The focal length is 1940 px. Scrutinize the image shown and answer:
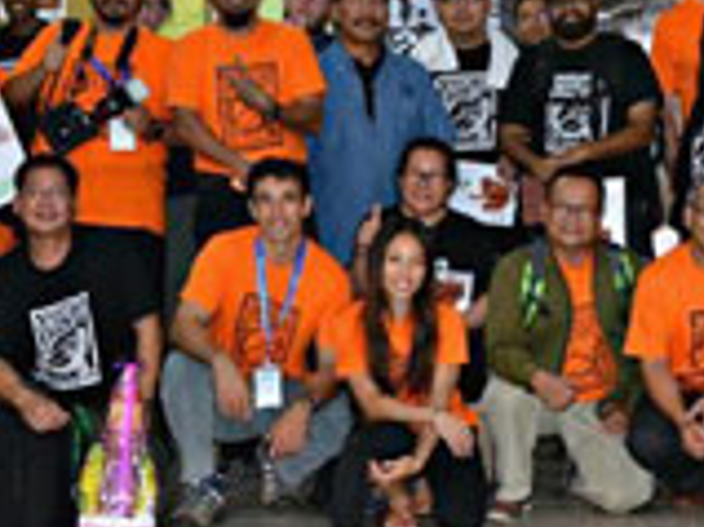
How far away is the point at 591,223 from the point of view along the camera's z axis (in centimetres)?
573

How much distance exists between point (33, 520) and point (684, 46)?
9.05 feet

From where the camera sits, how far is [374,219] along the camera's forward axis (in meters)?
5.99

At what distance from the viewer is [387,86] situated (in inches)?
243

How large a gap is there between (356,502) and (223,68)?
149cm

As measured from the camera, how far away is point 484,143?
20.9 ft

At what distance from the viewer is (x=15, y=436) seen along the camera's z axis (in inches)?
212

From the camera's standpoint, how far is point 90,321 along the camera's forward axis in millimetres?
5578

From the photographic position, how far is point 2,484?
17.4 ft

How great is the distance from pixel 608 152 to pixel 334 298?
1078 millimetres

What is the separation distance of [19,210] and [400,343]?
3.80 ft

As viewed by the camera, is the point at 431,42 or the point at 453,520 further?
the point at 431,42

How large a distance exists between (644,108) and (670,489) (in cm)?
121

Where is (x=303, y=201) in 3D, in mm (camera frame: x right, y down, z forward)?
(-139, -181, 5685)

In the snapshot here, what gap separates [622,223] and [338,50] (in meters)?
1.09

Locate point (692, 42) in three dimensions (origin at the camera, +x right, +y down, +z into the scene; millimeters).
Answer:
(1165, -756, 6540)

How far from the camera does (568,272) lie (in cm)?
582

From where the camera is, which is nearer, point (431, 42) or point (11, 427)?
point (11, 427)

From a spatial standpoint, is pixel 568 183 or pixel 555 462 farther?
pixel 555 462

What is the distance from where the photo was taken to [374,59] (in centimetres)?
626

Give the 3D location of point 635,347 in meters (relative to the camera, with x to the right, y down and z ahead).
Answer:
(0.83, 0.25, 5.65)
